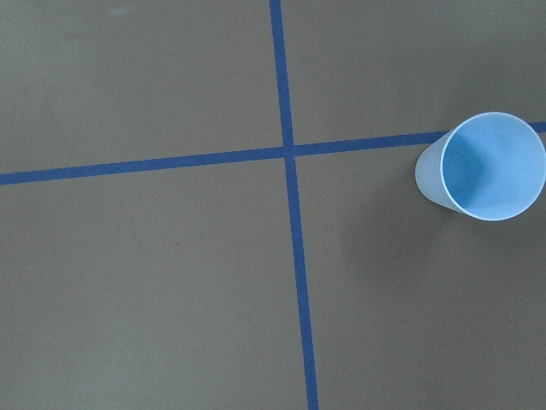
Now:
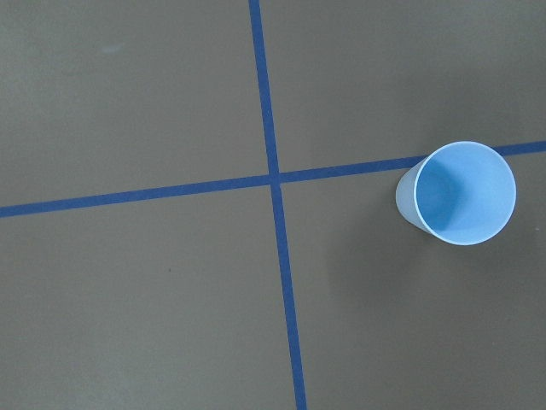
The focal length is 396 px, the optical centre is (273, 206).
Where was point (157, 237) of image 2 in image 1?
[165, 209]
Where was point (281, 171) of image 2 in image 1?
[295, 143]
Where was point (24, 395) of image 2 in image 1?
[25, 369]
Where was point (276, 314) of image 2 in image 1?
[287, 292]
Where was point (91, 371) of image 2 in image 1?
[95, 347]
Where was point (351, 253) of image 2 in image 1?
[367, 230]
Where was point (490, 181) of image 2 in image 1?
[517, 156]
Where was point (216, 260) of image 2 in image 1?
[226, 235]
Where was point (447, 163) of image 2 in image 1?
[471, 137]
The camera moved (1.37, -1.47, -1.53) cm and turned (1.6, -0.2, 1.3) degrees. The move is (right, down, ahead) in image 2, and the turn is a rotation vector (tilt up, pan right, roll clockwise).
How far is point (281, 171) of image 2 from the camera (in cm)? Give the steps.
In image 1: (295, 143)
Lens distortion: small
With the camera's turn undone = (295, 143) rotated by (-1.6, 0.2, -1.3) degrees = (295, 154)
Shift in y = 154 - 171 = -17 px
Pixels from centre = 154 - 206 = -52 px
Depth = (focal length * move down - pixels from centre * move ahead) / shift = (396 * (-1.47) - (-52) * (-1.53)) / (-17) = (-582.12 - 79.56) / (-17) = -661.68 / (-17) = 38.9 cm
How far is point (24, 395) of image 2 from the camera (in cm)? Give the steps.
In image 1: (25, 369)
Lens distortion: small
With the camera's turn undone = (25, 369) rotated by (-1.6, 0.2, -1.3) degrees = (28, 387)
Shift in y = 387 - 395 = -8 px, too small to triangulate
Depth by eye: about 39.3 cm
